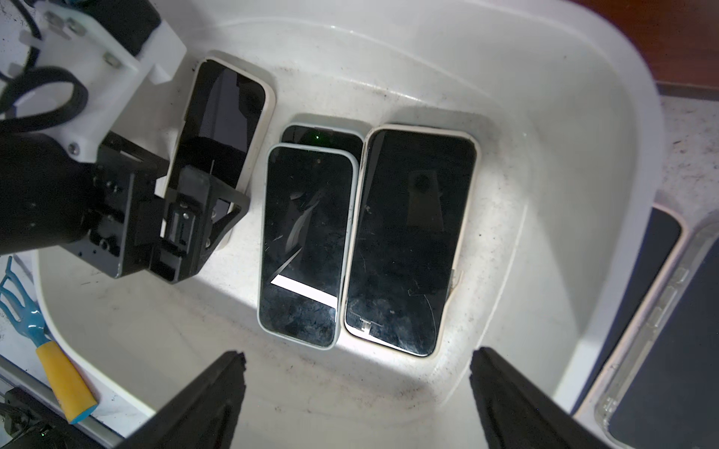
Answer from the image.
Need to know how long the phone at pixel column 311, row 184 is before moving on. Use millimeters. Answer in JSON.
Answer:
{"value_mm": 151}
Could you estimate how far the phone at pixel column 311, row 184 is from the camera (millimeters)? Answer in JSON.
Answer:
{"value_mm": 198}
